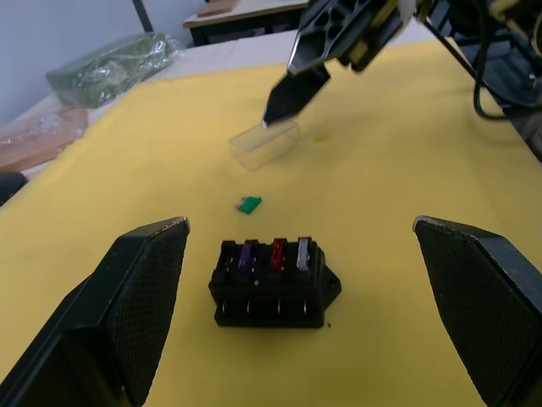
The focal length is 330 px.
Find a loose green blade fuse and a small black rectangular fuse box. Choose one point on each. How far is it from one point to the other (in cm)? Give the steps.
Loose green blade fuse: at (249, 203), depth ≈ 27.7 cm
Small black rectangular fuse box: at (273, 285), depth ≈ 17.5 cm
Offset in the image plane ≈ 4.7 cm
Depth offset = 27.7 − 17.5 = 10.2 cm
Distance = √(offset in the image plane² + depth offset²) = √(4.7² + 10.2²) = 11.2 cm
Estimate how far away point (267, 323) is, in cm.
18.3
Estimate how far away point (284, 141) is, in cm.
34.2
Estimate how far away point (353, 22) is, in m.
0.200
